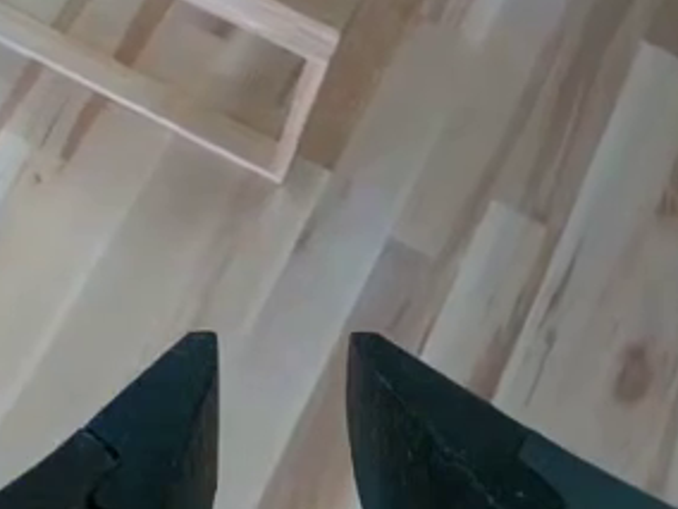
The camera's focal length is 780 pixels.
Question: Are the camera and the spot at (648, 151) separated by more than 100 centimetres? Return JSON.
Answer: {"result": false}

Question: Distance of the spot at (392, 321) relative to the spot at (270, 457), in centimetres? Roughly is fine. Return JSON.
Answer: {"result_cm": 10}

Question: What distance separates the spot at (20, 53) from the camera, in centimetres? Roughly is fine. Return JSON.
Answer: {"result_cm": 43}

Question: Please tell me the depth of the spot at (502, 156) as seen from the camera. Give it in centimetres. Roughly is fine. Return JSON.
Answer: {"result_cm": 47}

